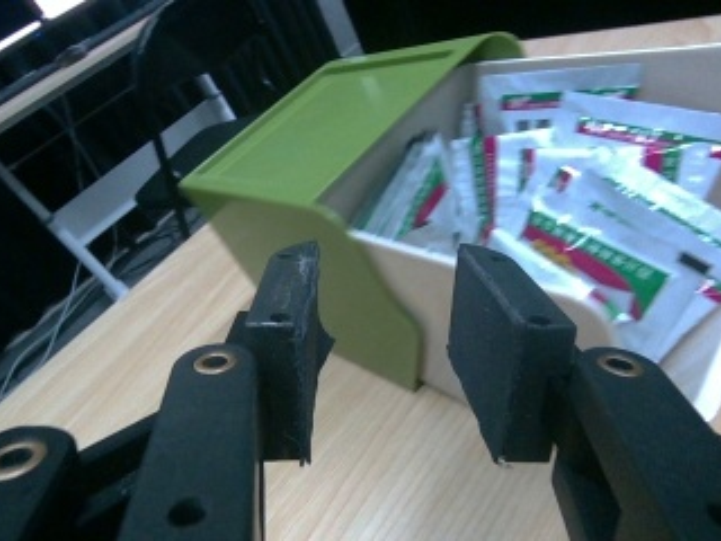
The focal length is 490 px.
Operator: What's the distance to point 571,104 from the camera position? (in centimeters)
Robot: Close to 22.1 cm.
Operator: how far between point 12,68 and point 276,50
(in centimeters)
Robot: It comes to 100.4 cm.
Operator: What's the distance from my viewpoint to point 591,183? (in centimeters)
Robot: Approximately 20.3 cm.
